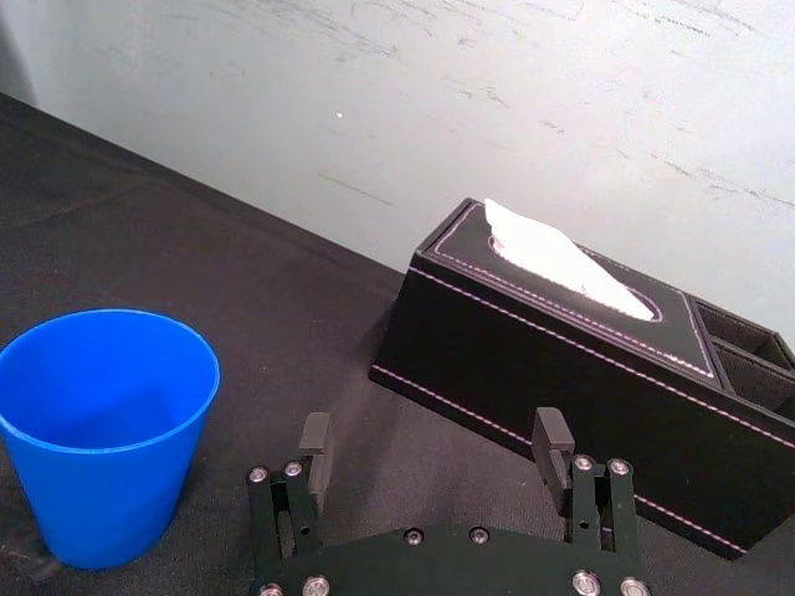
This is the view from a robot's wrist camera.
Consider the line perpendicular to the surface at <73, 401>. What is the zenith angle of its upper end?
approximately 84°
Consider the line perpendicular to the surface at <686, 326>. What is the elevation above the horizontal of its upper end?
approximately 90°
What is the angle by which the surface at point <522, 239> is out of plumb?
approximately 59°
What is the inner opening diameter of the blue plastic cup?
approximately 0.061m
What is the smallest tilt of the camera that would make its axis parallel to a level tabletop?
approximately 31°
